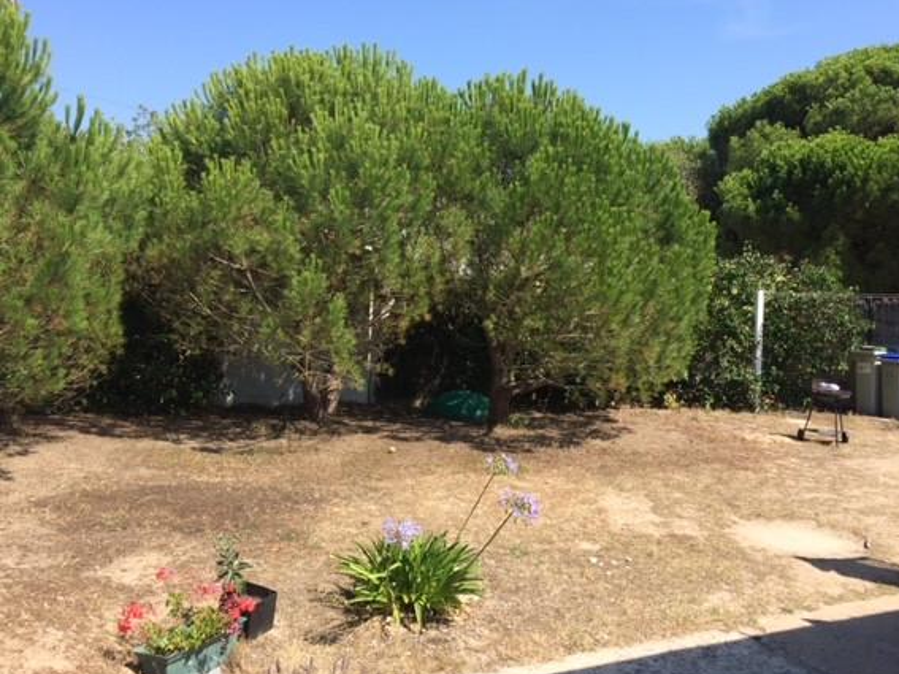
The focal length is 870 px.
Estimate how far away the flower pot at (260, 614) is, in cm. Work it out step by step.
Endpoints: (253, 582), (251, 639)
Physical size ≈ 28.0 cm
Apparent size = √((253 - 251)² + (639 - 582)²) = 57 px
Distance = focal length × physical size / apparent size = 870 × 28.0 / 57 = 427.4 cm
